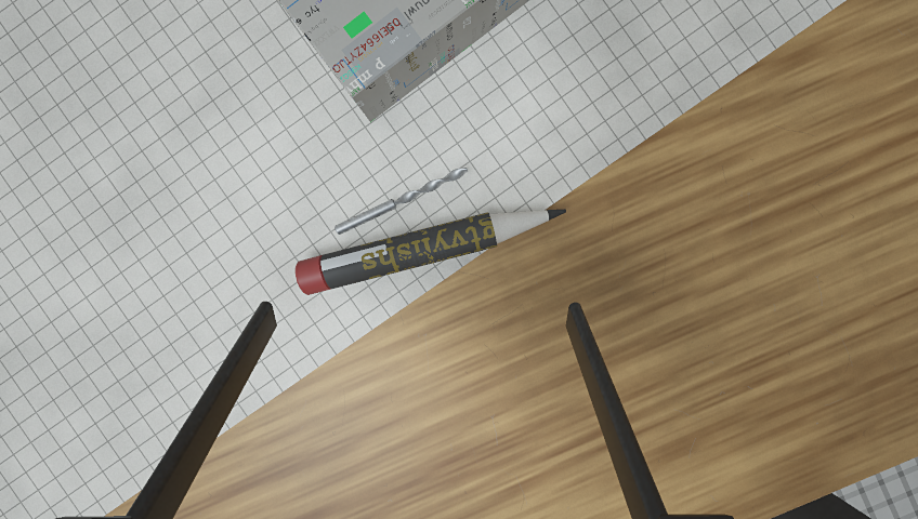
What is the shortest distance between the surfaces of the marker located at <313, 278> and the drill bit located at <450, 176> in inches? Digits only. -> 0.3
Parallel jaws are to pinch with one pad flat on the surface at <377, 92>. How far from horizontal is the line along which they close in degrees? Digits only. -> 0
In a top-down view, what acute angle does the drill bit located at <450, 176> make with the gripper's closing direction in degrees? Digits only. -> 25
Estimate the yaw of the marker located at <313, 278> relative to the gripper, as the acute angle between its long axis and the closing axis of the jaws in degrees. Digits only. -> 15
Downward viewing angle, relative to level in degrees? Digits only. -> 89
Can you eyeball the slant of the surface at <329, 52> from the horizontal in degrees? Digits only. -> 1
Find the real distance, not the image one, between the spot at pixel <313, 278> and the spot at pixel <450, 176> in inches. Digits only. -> 3.2
